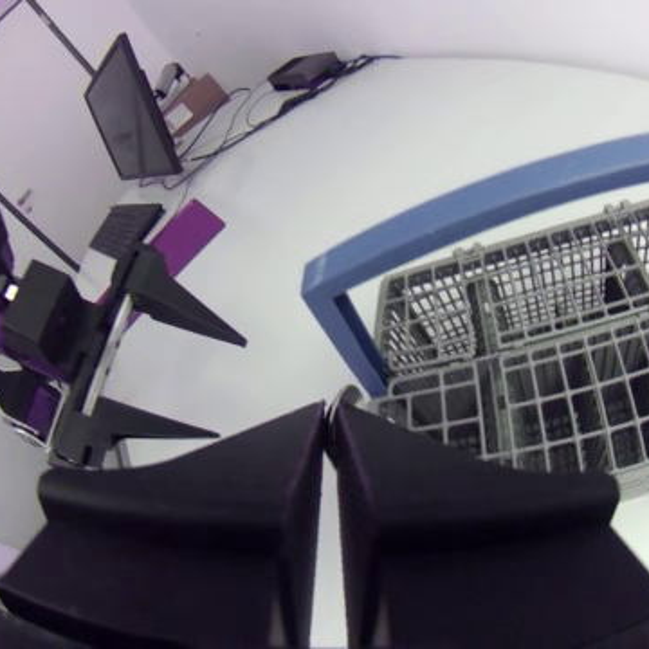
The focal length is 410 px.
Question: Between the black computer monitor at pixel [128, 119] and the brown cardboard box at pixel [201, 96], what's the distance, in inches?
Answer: Close to 50.8 inches.

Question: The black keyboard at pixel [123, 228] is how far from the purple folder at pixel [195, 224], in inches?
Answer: I get 15.1 inches.

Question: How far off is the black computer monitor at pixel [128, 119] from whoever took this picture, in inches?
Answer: About 36.2 inches.

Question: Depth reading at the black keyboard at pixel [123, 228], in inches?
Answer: Estimated at 39.6 inches.

